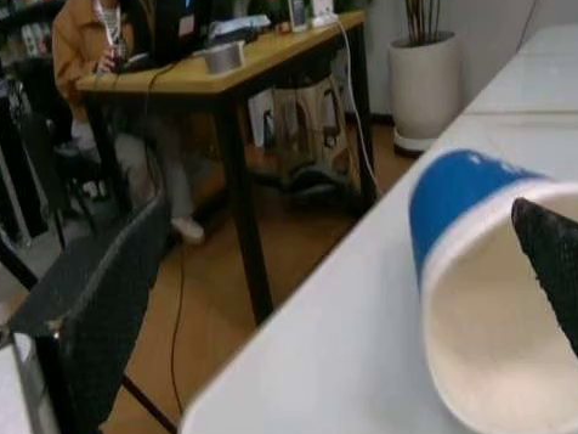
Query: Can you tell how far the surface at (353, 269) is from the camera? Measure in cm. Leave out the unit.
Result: 27.2
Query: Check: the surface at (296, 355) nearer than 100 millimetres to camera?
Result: No.
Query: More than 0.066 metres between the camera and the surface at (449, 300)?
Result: Yes.
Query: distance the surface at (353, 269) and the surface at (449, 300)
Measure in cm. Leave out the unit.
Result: 11.3
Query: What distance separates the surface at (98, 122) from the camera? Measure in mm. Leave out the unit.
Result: 1728
